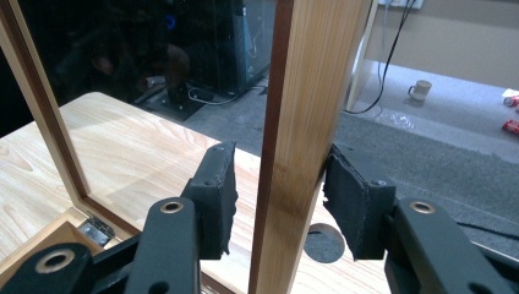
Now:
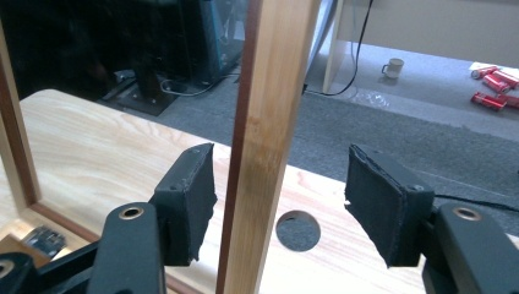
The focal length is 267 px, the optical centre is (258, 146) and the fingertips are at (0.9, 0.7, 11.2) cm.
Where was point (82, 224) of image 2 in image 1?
[126, 219]
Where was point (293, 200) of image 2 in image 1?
[319, 213]
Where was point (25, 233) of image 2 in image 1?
[79, 222]
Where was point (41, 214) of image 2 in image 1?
[91, 208]
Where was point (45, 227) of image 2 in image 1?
[96, 218]
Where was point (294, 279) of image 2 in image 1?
[318, 290]
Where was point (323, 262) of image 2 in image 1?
[346, 276]
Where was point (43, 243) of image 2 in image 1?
[94, 232]
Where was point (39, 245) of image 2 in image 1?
[91, 234]
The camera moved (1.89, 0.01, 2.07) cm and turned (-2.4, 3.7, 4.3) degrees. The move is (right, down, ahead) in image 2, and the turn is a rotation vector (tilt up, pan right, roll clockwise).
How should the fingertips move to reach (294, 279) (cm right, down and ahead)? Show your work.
Same point in image 1: (318, 290)
Lens distortion: small
Without the rotation = (318, 290) rotated by (2.4, -3.7, -4.3) degrees = (309, 270)
Disparity in x = 309 − 294 = 15 px
Pixels from centre = 309 − 258 = 51 px
Depth = (focal length × move right − pixels from centre × move ahead) ÷ disparity = (267 × 1.89 − 51 × 2.07) ÷ 15 = (504.63 − 105.57) ÷ 15 = 399.06 ÷ 15 = 26.6 cm
Right of the camera ≈ 3.6 cm
Down from the camera ≈ 13.4 cm
From the fingertips = (right, down, depth) − fingertips = (3.6, 13.4, 26.6) − (0.9, 0.7, 11.2) = (2.7, 12.7, 15.4) cm
Between the fingers? no
